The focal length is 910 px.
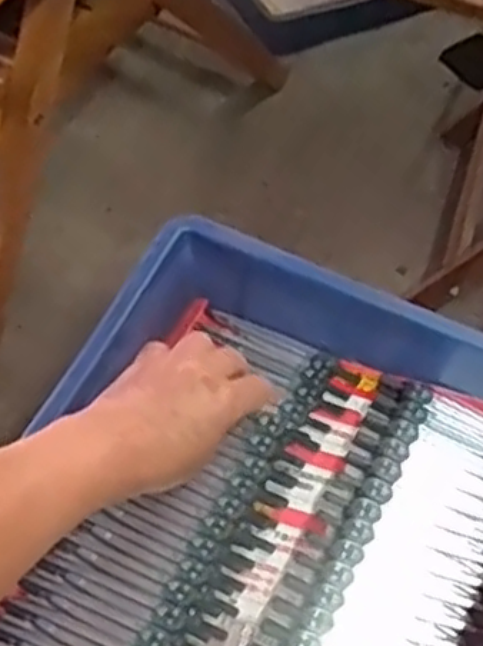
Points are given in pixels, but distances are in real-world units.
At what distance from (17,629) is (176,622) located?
8.4 cm

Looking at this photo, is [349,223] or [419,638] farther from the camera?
[349,223]

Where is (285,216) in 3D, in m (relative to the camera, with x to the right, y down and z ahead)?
(0.062, -0.146, 1.306)

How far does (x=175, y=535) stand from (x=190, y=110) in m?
0.966

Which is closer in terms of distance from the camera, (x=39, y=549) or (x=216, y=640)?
(x=39, y=549)

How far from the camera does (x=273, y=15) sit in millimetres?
1407

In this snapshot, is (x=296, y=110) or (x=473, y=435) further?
(x=296, y=110)

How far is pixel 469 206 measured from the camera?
3.830 feet

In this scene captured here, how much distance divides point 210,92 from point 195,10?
4.38 inches

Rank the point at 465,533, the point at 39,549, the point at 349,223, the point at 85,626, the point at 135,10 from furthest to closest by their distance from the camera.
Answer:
the point at 349,223
the point at 135,10
the point at 465,533
the point at 85,626
the point at 39,549

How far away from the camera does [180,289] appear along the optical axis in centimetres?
59.1

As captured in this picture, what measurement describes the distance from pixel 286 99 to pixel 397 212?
0.249 metres

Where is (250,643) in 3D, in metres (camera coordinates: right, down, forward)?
(0.004, 0.177, 0.490)

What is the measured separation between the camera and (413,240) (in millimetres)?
1268

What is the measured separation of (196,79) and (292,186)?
0.705 ft

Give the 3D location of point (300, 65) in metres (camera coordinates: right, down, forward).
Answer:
(0.090, -0.378, 1.413)

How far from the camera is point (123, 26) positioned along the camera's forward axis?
3.506 feet

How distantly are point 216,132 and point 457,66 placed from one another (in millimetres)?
396

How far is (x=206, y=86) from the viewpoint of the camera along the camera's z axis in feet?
4.578

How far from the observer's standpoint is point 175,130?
53.31 inches

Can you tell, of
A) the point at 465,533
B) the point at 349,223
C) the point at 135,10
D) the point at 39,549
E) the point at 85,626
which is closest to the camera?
the point at 39,549

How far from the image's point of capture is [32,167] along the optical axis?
989 mm

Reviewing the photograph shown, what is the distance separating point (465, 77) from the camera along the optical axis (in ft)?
4.708
